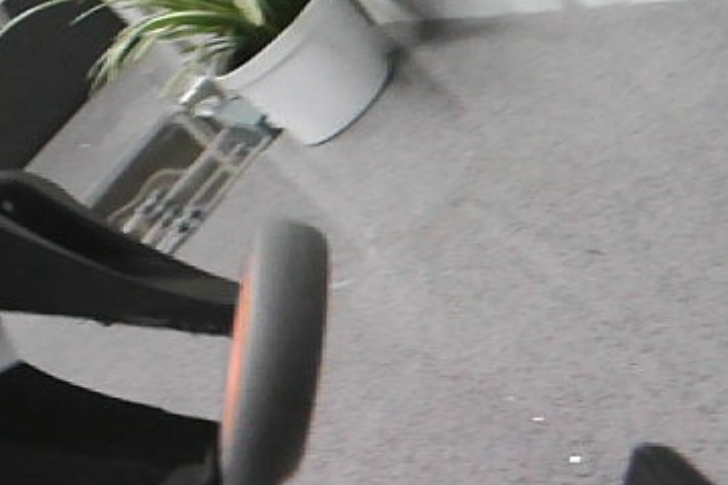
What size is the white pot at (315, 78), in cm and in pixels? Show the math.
True size ~ 16.0 cm
Edge pixels: (266, 116), (370, 22)
Size in the image = sqrt((370 - 266)**2 + (116 - 22)**2) = 140 px
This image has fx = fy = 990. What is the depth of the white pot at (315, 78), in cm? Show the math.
Depth = focal length * true size / size in the image = 990 * 16.0 / 140 = 113.1 cm
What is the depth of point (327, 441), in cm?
71.6
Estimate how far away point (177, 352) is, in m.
1.010
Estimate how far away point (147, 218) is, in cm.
140.5
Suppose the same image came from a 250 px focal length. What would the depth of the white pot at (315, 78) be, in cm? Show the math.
Depth = focal length * true size / size in the image = 250 * 16.0 / 140 = 28.6 cm
